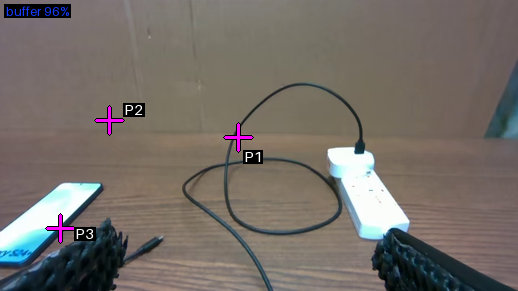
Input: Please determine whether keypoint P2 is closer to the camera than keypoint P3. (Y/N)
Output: N
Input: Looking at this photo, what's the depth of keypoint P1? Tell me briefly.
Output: Keypoint P1 lies at roughly 61.2 centimeters from the camera.
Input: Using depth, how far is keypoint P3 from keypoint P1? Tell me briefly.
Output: Straight-line distance, keypoint P3 to keypoint P1: 36.8 centimeters.
